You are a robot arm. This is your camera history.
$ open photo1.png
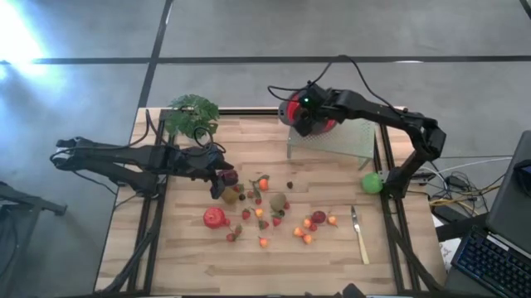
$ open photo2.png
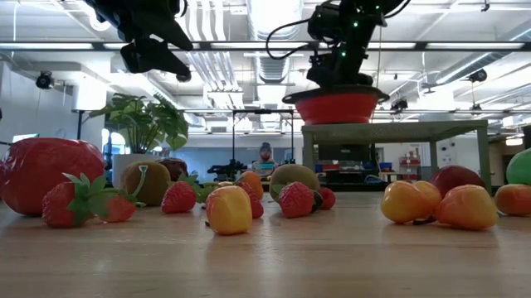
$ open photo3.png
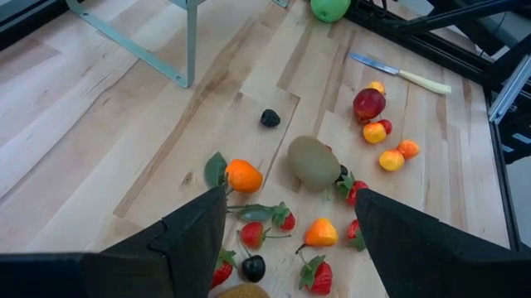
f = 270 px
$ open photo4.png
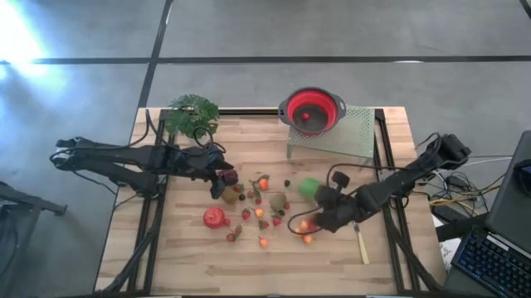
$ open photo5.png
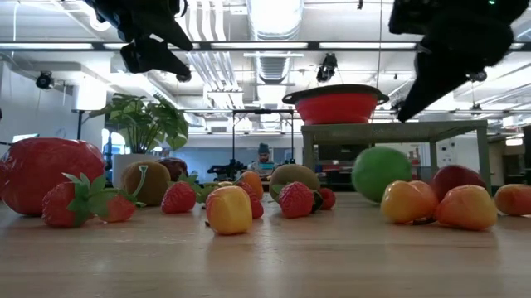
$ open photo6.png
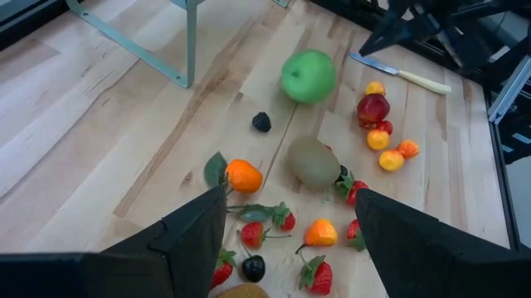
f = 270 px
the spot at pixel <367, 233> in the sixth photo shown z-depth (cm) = 9.7
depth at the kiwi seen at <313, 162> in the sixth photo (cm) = 31.9
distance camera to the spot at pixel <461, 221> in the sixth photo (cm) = 38.2
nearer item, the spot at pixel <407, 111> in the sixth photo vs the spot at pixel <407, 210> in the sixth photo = spot at pixel <407, 210> in the sixth photo
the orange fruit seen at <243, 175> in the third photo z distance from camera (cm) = 28.6
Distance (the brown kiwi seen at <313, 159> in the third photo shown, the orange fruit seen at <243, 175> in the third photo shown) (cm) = 8.9
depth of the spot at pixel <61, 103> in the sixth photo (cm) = 31.1
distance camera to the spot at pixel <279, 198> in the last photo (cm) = 32.5
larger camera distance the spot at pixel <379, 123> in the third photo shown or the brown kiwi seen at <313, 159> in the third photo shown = spot at pixel <379, 123> in the third photo shown
